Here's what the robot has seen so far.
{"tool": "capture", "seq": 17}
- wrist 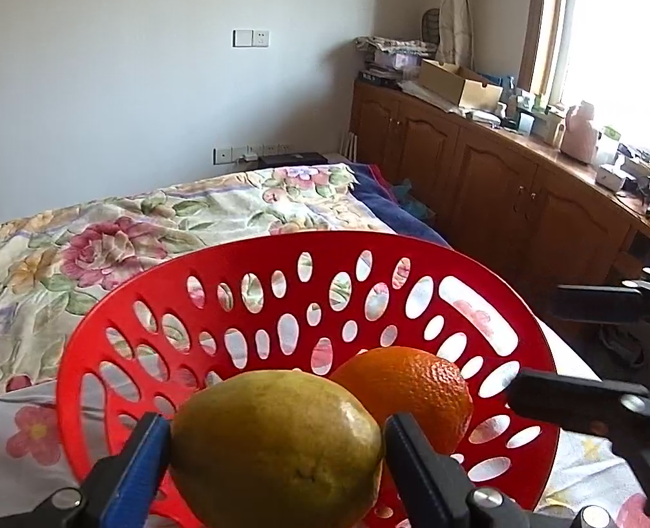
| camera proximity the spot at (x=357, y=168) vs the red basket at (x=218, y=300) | the red basket at (x=218, y=300) |
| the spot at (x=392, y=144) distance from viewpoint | 189 cm |
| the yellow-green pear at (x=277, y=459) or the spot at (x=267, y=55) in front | the yellow-green pear at (x=277, y=459) |
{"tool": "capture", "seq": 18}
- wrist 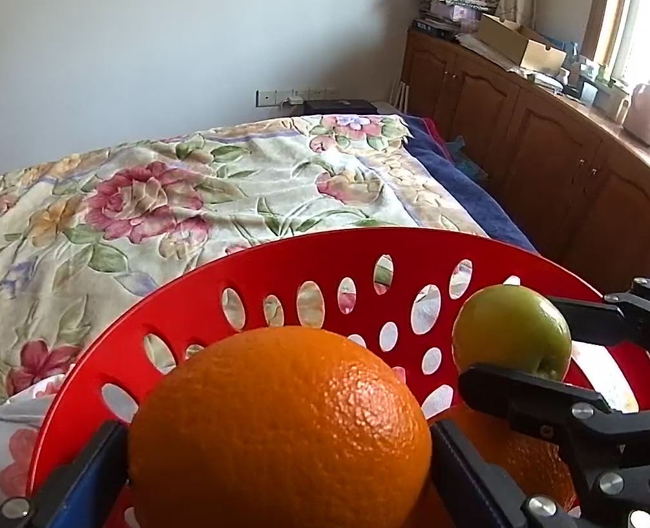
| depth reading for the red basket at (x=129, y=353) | 13 cm |
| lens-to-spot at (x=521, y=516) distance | 6 cm |
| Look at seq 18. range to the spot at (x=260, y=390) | 8 cm |
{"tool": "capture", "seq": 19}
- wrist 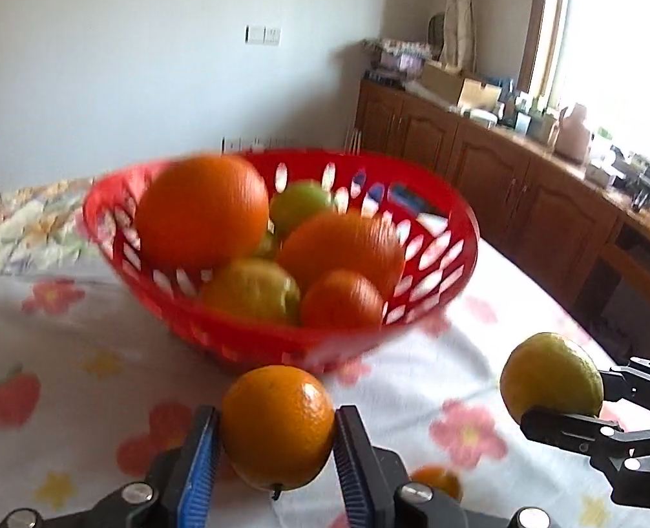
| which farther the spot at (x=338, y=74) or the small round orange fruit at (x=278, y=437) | the spot at (x=338, y=74) |
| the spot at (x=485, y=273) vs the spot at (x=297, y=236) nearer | the spot at (x=297, y=236) |
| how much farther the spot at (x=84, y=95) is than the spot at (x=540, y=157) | 25 cm |
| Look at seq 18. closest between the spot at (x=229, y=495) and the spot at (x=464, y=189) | the spot at (x=229, y=495) |
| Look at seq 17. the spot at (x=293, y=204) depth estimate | 111 cm |
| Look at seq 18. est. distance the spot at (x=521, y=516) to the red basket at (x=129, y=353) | 13 cm |
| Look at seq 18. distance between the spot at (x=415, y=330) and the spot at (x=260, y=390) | 14 cm |
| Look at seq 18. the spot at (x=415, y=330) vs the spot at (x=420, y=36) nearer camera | the spot at (x=415, y=330) |
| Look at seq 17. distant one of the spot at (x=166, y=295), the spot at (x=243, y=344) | the spot at (x=243, y=344) |
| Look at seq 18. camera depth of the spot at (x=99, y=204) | 77 cm |
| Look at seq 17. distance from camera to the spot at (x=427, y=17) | 188 cm |
